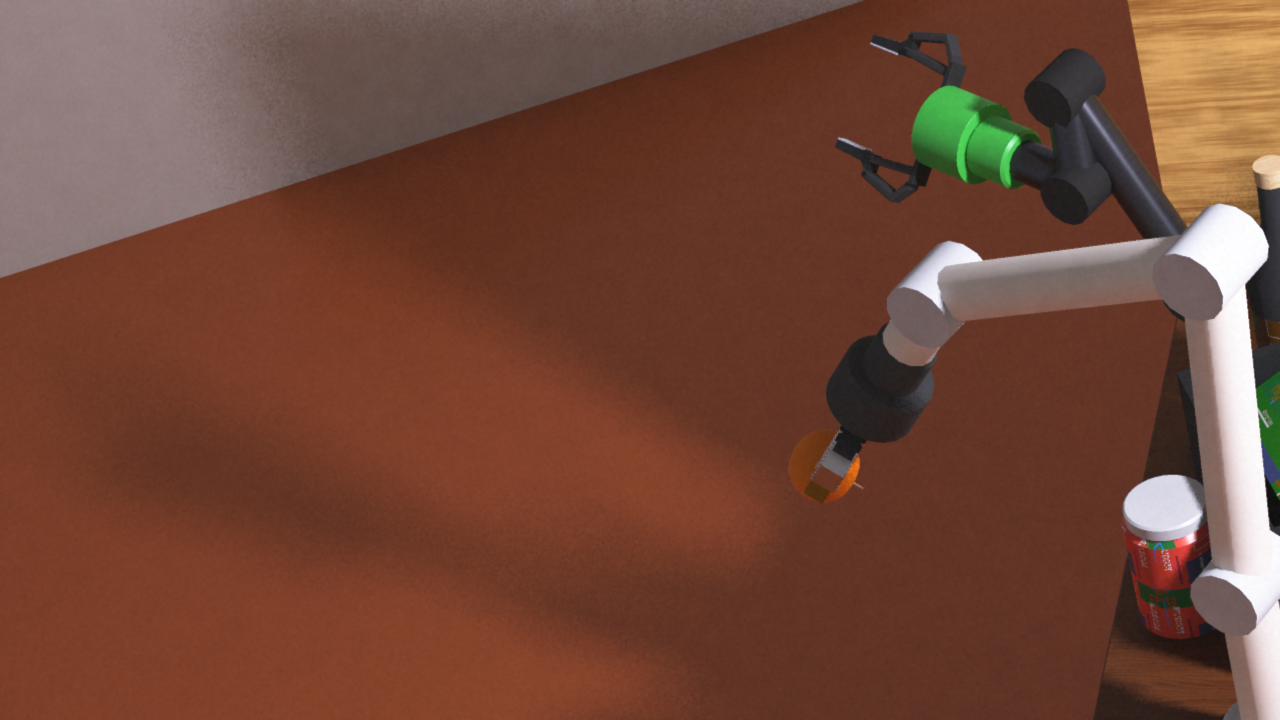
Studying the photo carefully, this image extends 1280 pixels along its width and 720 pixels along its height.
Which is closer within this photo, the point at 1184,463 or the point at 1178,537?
the point at 1178,537

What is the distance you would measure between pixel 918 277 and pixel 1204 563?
394 millimetres

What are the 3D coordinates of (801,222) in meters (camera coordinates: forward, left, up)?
(5.443, -0.232, 0.198)

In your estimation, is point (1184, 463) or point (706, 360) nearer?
point (1184, 463)

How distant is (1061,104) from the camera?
343.3 centimetres

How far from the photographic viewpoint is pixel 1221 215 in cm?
293.4

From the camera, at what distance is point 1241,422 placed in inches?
118.61

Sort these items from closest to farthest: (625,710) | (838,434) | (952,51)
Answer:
(838,434) < (952,51) < (625,710)

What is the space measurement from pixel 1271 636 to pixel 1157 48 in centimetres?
75.6

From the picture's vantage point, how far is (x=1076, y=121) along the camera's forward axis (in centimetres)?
344.7

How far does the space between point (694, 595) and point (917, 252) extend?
0.74 metres

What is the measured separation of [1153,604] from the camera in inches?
132.95

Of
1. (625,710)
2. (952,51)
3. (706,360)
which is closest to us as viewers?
(952,51)

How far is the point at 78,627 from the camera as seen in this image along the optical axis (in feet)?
16.64

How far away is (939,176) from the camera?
5455 mm

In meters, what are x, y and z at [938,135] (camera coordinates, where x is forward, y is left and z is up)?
(3.538, -0.279, 0.210)

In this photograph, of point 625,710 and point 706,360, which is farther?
point 706,360

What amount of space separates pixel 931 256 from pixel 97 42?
2684 mm

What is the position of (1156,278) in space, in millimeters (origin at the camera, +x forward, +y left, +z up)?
(2938, -400, 63)

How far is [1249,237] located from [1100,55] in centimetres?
271.7

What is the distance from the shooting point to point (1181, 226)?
347.6 centimetres

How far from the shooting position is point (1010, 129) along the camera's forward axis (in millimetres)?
3512

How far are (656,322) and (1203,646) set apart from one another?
2.03 meters
